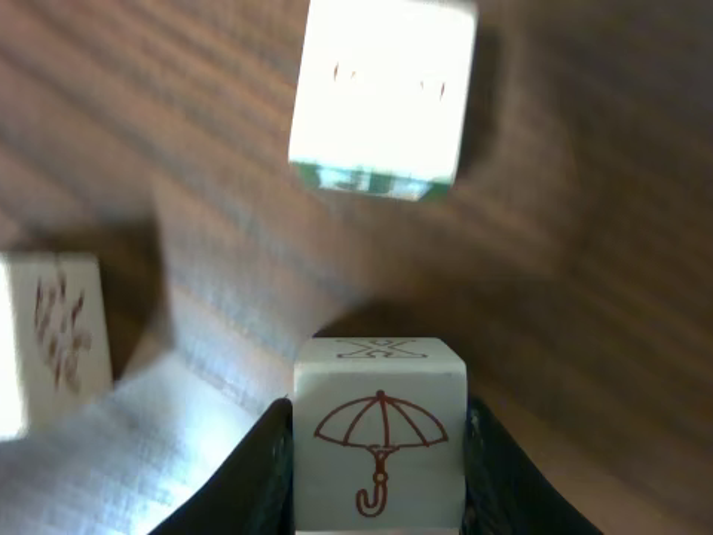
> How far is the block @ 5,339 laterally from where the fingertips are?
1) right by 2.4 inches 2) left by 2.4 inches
2)
